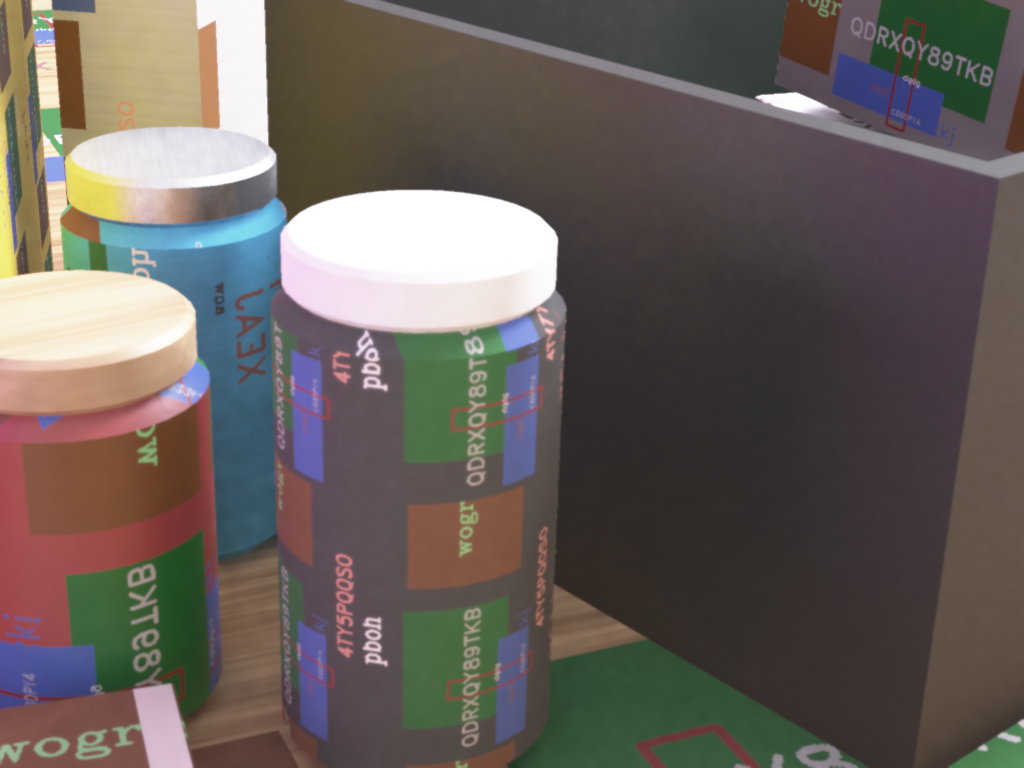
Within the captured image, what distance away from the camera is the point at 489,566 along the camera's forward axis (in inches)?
16.79

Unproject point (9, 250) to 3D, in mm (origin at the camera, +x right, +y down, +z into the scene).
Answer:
(-183, -49, 624)

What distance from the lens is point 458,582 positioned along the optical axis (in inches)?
16.71

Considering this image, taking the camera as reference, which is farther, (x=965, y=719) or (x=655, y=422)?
(x=655, y=422)

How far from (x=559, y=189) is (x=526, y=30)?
185 mm

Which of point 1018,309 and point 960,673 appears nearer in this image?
point 1018,309

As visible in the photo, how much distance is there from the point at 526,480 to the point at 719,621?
10.4 centimetres

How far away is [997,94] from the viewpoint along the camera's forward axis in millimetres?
598

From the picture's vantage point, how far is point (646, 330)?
49.3 cm

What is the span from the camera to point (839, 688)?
47.0 centimetres

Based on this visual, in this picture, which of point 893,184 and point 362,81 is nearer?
point 893,184

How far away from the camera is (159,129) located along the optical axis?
1.831ft

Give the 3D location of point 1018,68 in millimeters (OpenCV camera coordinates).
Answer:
(174, -108, 589)

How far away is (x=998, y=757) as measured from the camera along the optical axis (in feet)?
1.557

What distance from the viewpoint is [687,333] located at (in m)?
0.481

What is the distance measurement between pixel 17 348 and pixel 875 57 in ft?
1.147

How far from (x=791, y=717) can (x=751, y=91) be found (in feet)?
1.206
